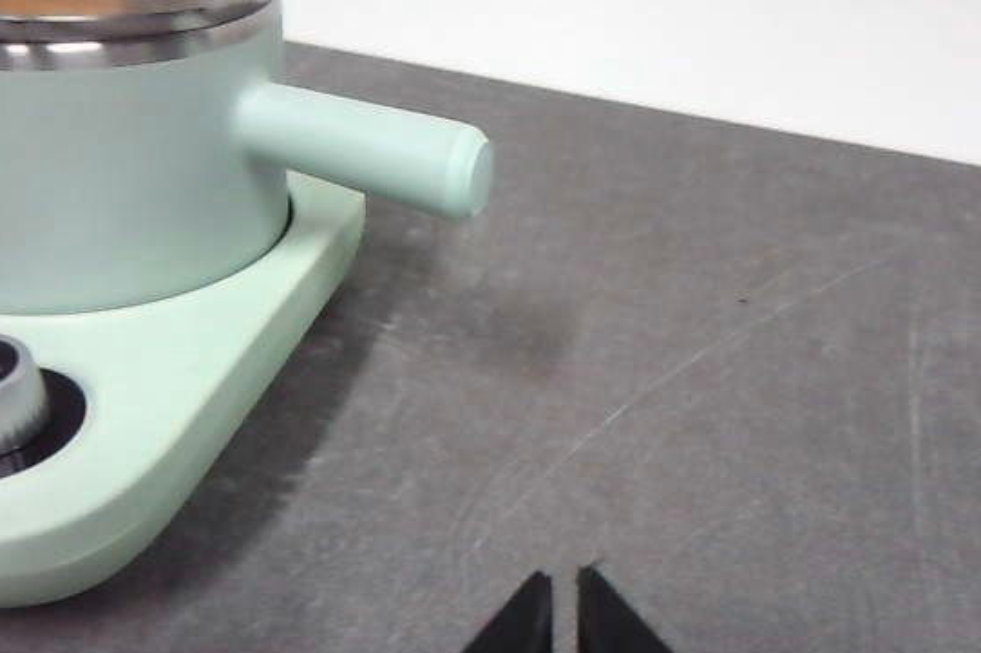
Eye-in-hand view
Q1. The side handle, length end to end? Answer in a sentence.
A1. Lengthwise, the side handle comes in at around 8.6 cm.

Q2. Tell me how wide the side handle is. Answer in a sentence.
A2. The side handle is approximately 2.9 cm in width.

Q3. Can you measure the side handle at <428, 161> to the lid at <42, 15>? Answer in a sentence.
A3. The segment joining the side handle at <428, 161> and the lid at <42, 15> has a length of 11.1 cm.

